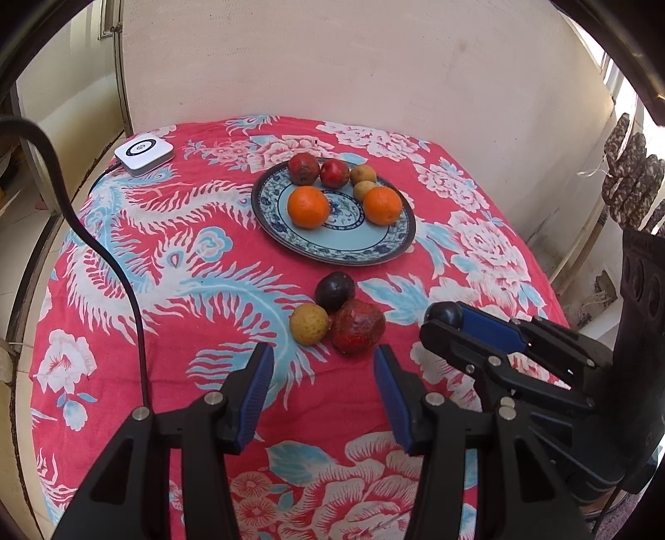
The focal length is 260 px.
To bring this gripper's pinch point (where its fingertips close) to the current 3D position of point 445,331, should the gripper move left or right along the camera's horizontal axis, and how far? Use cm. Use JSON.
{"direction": "right", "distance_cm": 6.7}

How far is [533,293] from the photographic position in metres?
0.227

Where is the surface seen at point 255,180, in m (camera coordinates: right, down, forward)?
(-0.064, -0.102, 0.229)

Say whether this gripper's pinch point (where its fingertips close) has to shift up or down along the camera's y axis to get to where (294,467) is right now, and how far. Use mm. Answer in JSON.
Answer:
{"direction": "down", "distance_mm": 64}

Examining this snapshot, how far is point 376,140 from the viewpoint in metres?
0.353

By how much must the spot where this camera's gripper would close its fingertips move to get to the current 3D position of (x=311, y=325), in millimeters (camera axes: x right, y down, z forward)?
(-5, -11, 11)

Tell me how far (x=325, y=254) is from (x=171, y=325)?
11.9 centimetres

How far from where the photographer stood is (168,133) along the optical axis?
27.3 cm

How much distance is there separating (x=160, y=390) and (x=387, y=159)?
0.358m

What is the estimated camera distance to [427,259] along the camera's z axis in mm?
215

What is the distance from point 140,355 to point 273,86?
36.9 cm

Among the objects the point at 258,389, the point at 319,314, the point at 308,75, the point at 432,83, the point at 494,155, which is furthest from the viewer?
the point at 494,155

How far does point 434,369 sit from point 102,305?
0.245m

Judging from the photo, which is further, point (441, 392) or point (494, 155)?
point (494, 155)

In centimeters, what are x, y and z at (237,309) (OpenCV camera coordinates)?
(-5.4, 1.6, 15.8)

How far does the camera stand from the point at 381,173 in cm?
28.7

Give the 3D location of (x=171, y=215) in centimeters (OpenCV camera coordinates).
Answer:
(-13.2, -6.0, 19.0)

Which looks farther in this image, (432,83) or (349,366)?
(432,83)

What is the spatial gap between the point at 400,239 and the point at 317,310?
0.358 feet

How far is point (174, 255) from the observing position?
16.9 cm

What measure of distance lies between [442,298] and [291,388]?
139 millimetres

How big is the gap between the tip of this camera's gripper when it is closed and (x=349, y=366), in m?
0.030

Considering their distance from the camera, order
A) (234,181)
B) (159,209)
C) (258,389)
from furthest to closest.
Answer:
(234,181)
(159,209)
(258,389)

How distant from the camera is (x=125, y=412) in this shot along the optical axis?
105mm

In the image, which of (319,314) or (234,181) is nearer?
(319,314)

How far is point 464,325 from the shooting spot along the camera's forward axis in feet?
0.474

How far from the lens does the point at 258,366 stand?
9.7 cm
